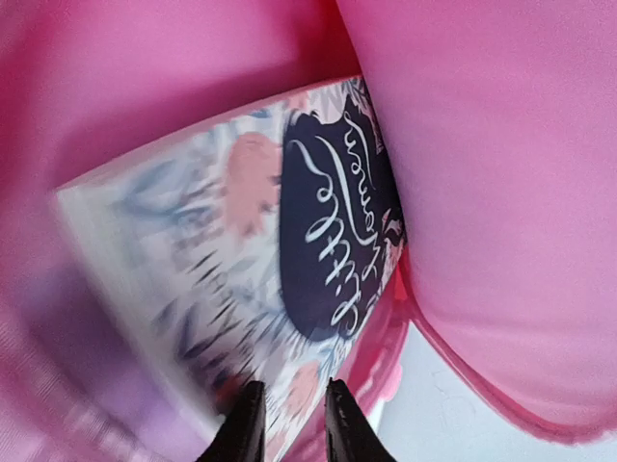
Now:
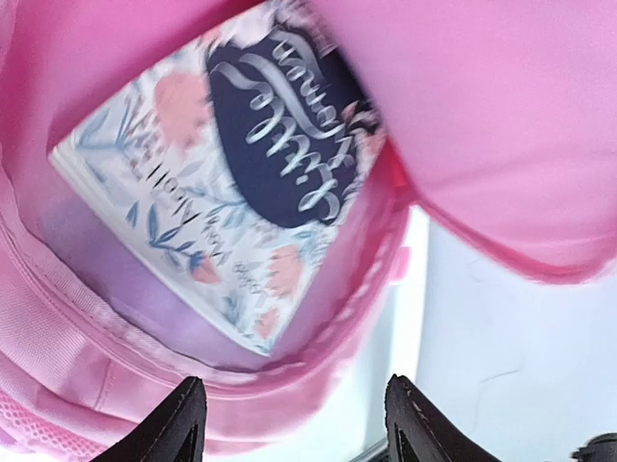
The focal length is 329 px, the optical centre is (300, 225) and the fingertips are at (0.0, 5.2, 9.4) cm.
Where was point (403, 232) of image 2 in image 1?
[399, 351]
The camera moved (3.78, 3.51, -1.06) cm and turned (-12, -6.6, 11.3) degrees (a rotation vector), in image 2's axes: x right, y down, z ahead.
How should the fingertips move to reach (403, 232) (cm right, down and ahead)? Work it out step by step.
In image 1: (399, 351)
Lens distortion: too large to triangulate
Depth by eye ≈ 25.0 cm
Right of the camera ≈ 8.1 cm
Down from the camera ≈ 0.6 cm
Offset = (right, down, depth) − fingertips = (8.1, 0.6, 25.0) − (0.0, 5.2, 9.4) = (8.1, -4.6, 15.6) cm
Between the fingers? no
